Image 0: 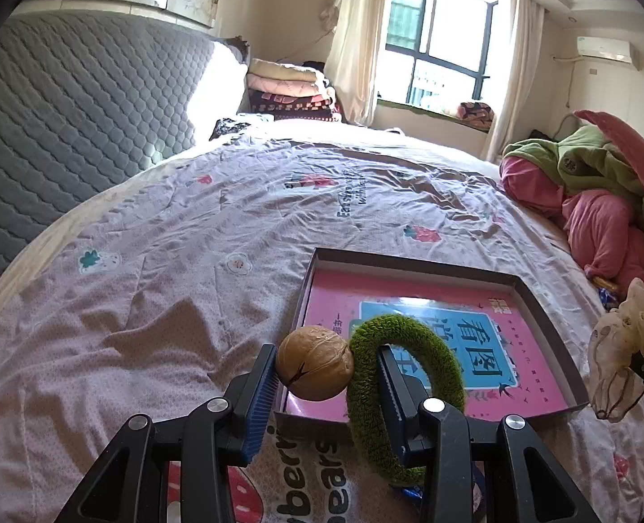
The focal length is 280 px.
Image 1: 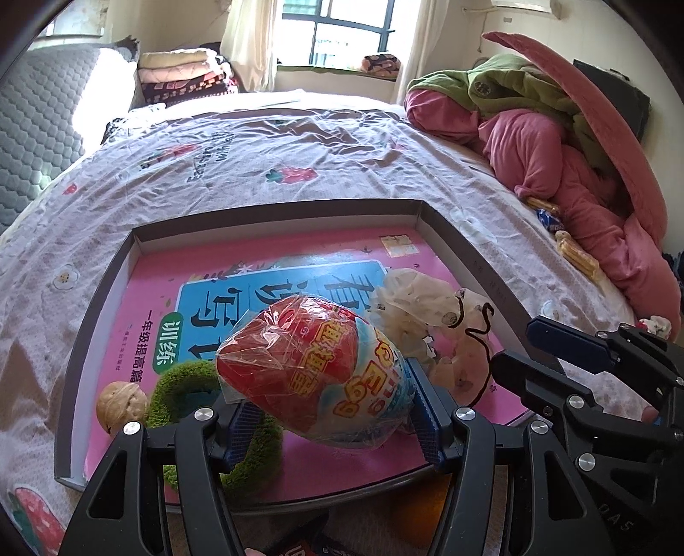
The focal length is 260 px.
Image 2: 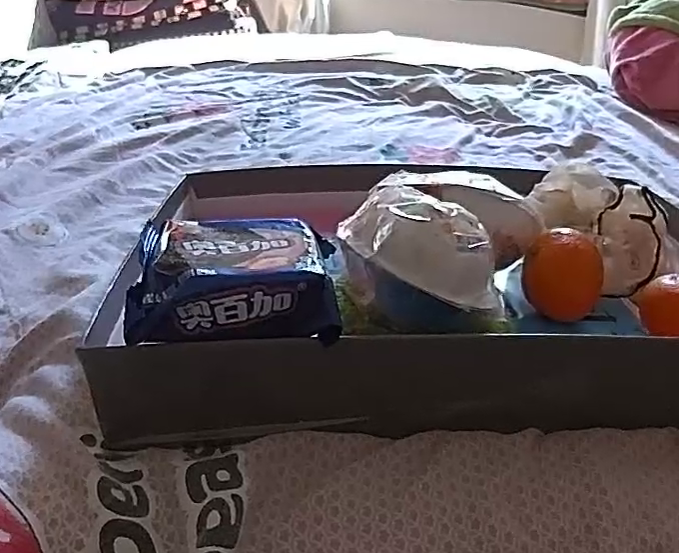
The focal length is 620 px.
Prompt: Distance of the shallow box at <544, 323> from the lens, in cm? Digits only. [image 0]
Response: 26.0

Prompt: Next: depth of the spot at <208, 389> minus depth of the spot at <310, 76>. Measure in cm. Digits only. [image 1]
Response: -181.6

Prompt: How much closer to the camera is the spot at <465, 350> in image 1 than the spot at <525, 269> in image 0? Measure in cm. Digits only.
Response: 28.5

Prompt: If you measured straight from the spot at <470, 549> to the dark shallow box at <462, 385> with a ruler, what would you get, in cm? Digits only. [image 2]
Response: 5.4

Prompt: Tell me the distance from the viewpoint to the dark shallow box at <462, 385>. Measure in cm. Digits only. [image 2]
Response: 18.9

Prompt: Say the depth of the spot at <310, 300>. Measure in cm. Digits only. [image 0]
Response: 30.6

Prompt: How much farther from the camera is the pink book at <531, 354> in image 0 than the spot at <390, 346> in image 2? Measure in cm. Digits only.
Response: 5.9

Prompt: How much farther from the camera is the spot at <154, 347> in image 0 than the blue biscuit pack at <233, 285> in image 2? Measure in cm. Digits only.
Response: 5.2

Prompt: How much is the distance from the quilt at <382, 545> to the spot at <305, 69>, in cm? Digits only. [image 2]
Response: 84.9

